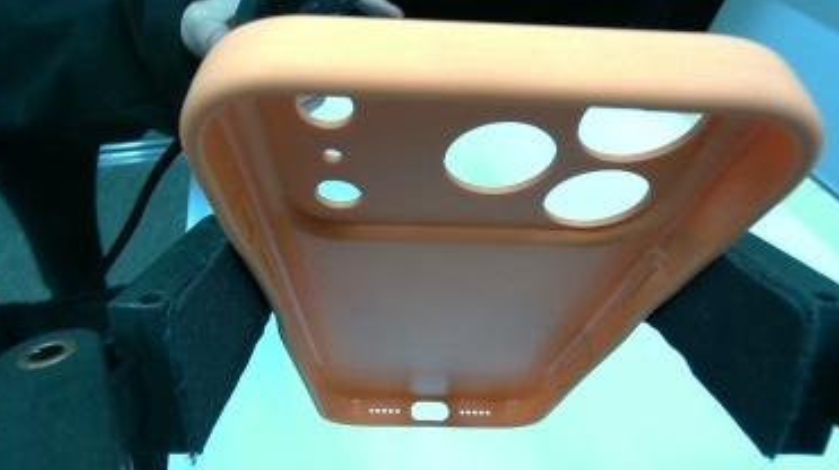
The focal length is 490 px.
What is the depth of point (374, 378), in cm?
15.2
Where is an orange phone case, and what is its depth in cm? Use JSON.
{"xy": [478, 256], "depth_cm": 8.4}
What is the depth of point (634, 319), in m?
0.090
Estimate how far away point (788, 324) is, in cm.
6.5
